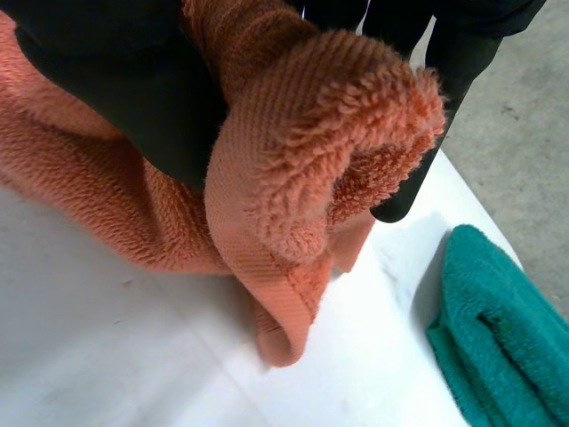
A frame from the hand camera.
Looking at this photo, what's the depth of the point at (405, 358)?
~23.5cm
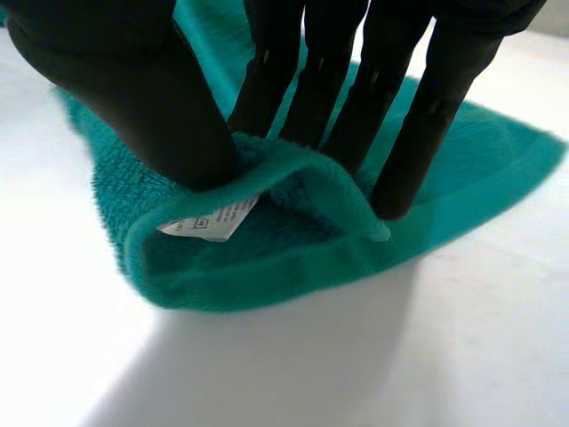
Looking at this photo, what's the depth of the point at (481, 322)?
~12.9cm
